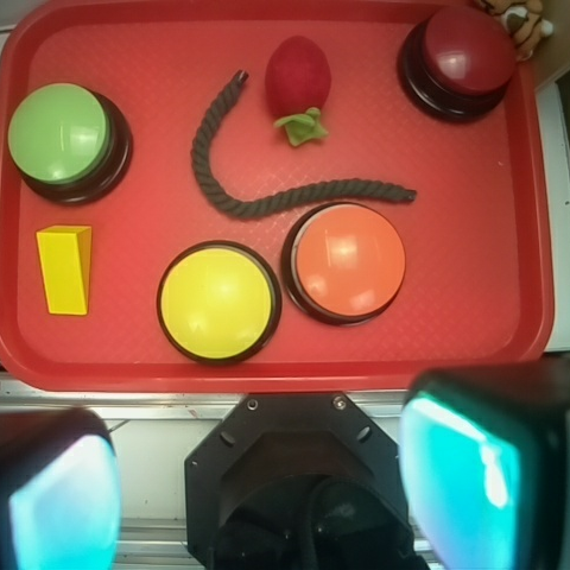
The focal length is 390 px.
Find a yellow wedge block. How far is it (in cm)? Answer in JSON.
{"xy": [64, 267], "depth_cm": 26.5}
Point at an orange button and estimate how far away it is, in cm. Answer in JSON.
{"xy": [346, 263], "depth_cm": 25.0}
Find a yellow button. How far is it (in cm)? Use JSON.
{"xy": [219, 302], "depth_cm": 24.6}
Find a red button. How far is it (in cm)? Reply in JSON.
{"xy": [461, 50], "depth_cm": 26.0}
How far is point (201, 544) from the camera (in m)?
0.258
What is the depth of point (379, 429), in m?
0.264
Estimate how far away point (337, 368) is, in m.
0.276
